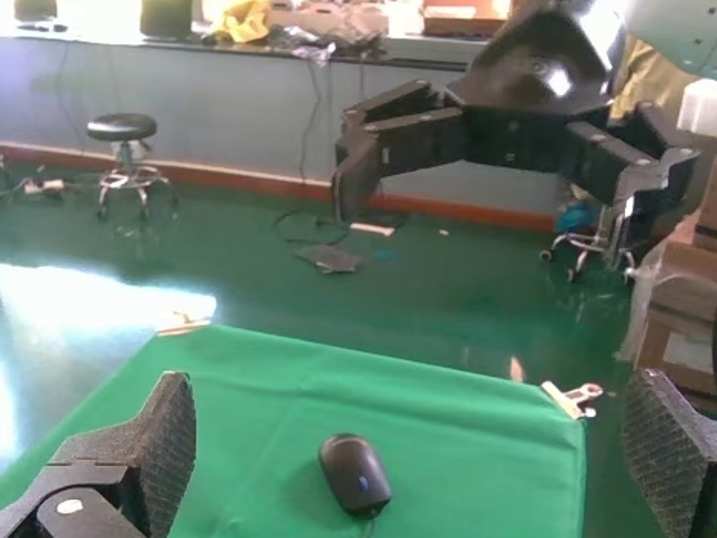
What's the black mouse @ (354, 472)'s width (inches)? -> Close to 2.3 in.
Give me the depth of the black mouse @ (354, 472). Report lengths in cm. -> That's 68.1 cm.
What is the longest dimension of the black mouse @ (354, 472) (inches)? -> It's 3.6 in long.
